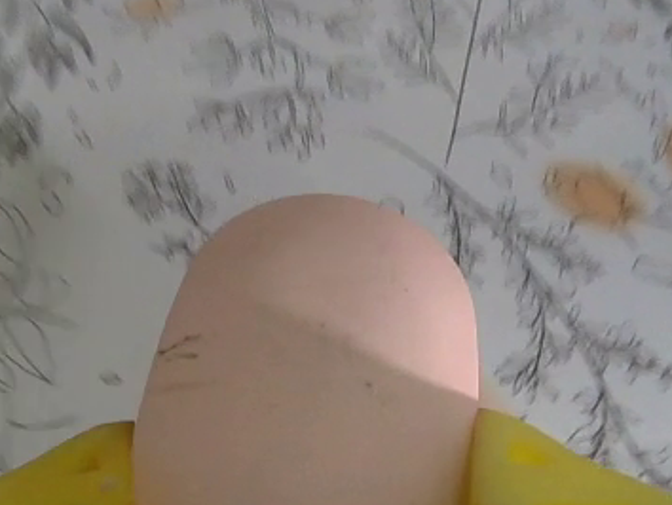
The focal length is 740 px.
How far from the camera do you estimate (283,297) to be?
0.095 meters

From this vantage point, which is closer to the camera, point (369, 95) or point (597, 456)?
point (597, 456)

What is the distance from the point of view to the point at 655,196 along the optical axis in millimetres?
181

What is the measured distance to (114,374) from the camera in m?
0.140

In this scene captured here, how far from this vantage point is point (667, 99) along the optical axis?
204mm

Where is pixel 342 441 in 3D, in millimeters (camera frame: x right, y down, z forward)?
(1, 21, 83)

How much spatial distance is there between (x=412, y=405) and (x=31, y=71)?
15.2cm

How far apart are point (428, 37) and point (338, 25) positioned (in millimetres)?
26

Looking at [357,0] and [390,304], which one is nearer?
[390,304]

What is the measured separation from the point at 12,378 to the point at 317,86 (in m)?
0.106

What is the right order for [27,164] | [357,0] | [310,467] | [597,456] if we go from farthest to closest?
[357,0], [27,164], [597,456], [310,467]

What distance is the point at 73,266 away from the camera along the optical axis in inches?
6.05

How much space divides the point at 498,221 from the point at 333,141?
4.4 centimetres

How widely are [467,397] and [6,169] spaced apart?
4.99 inches

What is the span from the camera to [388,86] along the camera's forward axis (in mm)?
198

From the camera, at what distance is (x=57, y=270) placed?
153 mm

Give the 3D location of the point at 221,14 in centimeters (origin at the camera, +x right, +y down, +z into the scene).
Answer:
(-3.4, -7.0, 21.3)

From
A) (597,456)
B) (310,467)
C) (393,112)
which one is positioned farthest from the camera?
(393,112)

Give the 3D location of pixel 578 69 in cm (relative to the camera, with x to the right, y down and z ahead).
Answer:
(6.8, -5.2, 20.9)

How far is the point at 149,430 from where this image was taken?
0.278 ft

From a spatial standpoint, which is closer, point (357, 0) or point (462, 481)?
point (462, 481)

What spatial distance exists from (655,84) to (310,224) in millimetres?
145

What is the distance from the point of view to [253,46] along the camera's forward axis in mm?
204
